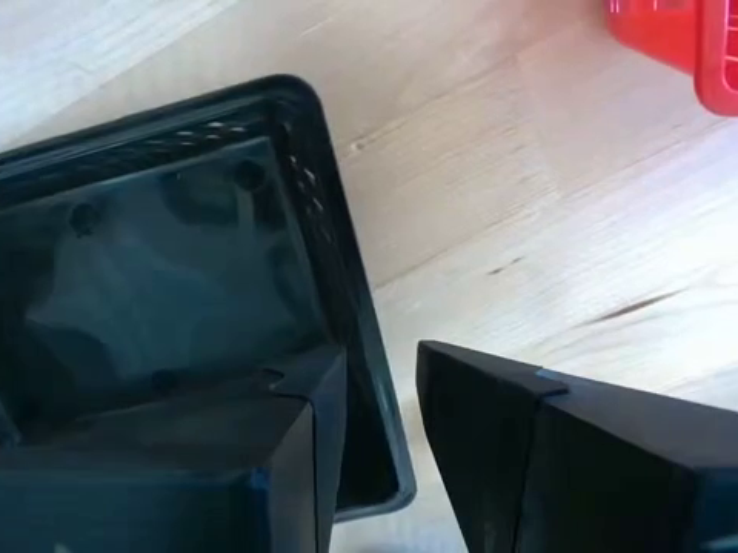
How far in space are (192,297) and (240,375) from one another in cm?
3.6

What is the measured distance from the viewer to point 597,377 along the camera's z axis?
219mm

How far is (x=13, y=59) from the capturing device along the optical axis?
13.3 cm

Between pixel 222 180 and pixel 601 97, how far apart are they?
126 millimetres

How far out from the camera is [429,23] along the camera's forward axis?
0.493 feet

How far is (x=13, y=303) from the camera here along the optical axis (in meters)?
0.161

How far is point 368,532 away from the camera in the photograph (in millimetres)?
235

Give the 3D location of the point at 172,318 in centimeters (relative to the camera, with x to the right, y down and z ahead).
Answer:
(-7.1, 1.5, 17.3)

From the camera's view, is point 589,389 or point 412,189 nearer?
point 589,389

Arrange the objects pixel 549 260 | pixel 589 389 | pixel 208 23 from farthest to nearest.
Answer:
pixel 549 260
pixel 208 23
pixel 589 389

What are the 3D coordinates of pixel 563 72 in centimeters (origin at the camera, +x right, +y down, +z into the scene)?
(6.1, -6.4, 16.3)

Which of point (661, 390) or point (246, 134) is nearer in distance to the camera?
point (246, 134)

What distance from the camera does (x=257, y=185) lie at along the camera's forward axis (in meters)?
0.159

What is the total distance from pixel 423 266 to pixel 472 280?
0.020m

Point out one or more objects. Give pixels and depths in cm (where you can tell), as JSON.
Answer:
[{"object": "red basket", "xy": [724, 48]}, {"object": "black basket", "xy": [142, 292], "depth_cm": 16.8}]

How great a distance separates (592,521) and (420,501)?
0.652 ft

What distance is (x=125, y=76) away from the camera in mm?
140

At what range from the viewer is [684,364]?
0.225 metres
